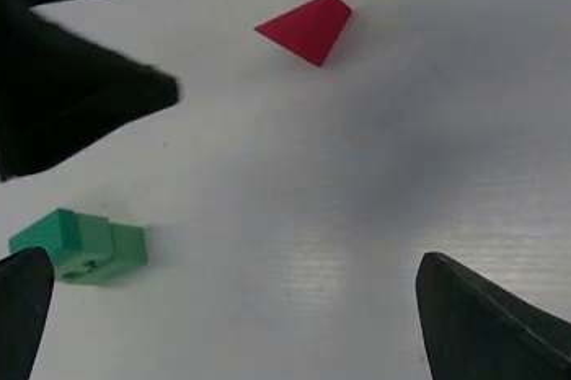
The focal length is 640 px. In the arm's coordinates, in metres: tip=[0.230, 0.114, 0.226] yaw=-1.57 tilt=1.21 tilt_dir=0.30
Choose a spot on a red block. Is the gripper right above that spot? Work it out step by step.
Red block: pixel (309, 31)
Where the gripper would land: (518, 303)
Offset right in the picture ≈ -0.100 m
Offset up in the picture ≈ 0.162 m
Picture right, in the arm's axes = (cos(yaw), sin(yaw)) = (cos(-1.57), sin(-1.57)) = (0.001, -1.000)
Picture up, in the arm's axes = (-sin(yaw), cos(yaw)) = (1.000, 0.001)
Move = offset right * picture right + offset up * picture up = -0.100 * (0.001, -1.000) + 0.162 * (1.000, 0.001) = (0.162, 0.100) m
Target = tip + move = (0.230, 0.114) + (0.162, 0.100) = (0.392, 0.214) m
Distance to move = sqrt(0.162^2 + 0.100^2) = 0.190 m
Lined up (within 0.02 m)? 0.190 >= 0.02, so no
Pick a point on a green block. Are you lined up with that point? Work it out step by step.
Green block: pixel (75, 240)
Where the gripper would land: (518, 303)
Offset right in the picture ≈ -0.263 m
Offset up in the picture ≈ 0.045 m
Picture right, in the arm's axes = (cos(yaw), sin(yaw)) = (cos(-1.57), sin(-1.57)) = (0.001, -1.000)
Picture up, in the arm's axes = (-sin(yaw), cos(yaw)) = (1.000, 0.001)
Move = offset right * picture right + offset up * picture up = -0.263 * (0.001, -1.000) + 0.045 * (1.000, 0.001) = (0.045, 0.263) m
Target = tip + move = (0.230, 0.114) + (0.045, 0.263) = (0.275, 0.377) m
Distance to move = sqrt(0.045^2 + 0.263^2) = 0.267 m
Lined up (within 0.02 m)? 0.267 >= 0.02, so no
